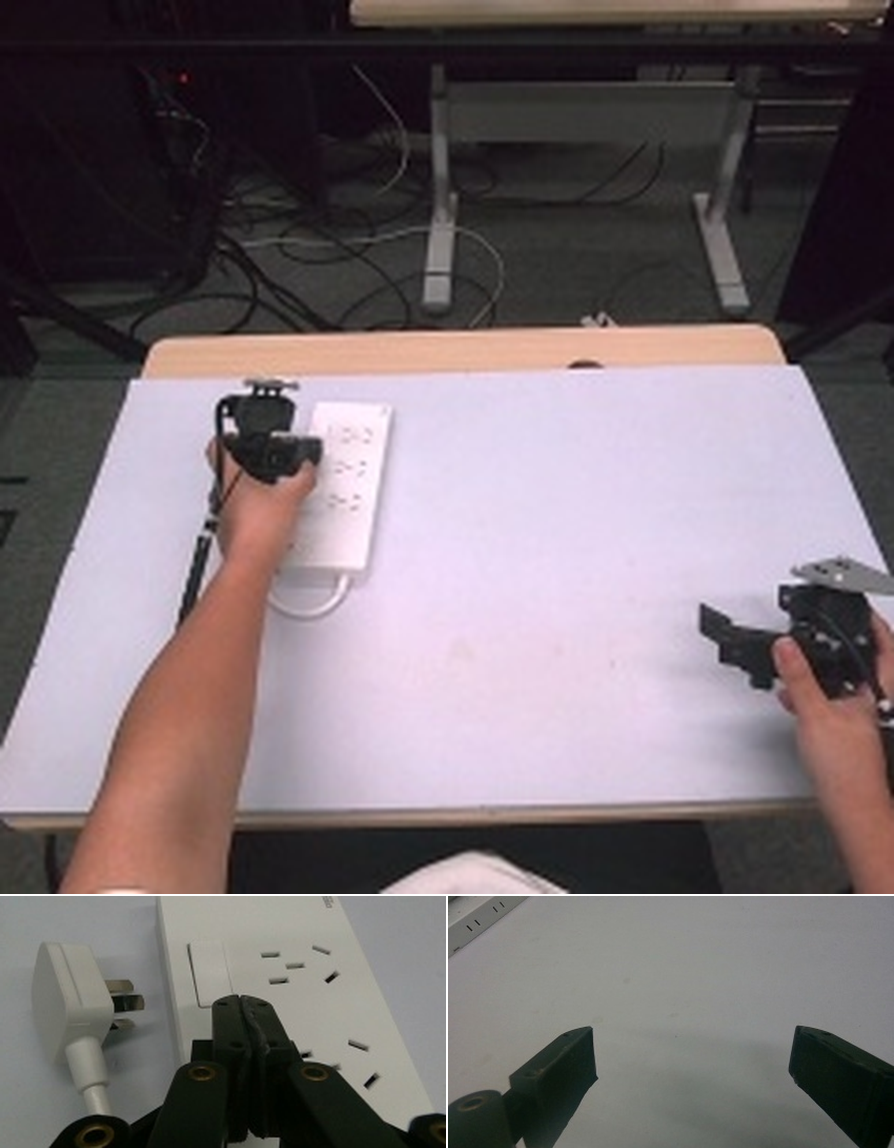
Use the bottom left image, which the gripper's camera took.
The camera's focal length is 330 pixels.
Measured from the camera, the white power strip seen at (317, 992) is 13.0 cm away.
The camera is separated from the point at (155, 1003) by 14.5 cm.
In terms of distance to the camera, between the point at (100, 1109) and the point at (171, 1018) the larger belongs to the point at (171, 1018).
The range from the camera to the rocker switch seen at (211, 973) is 12.6 cm.
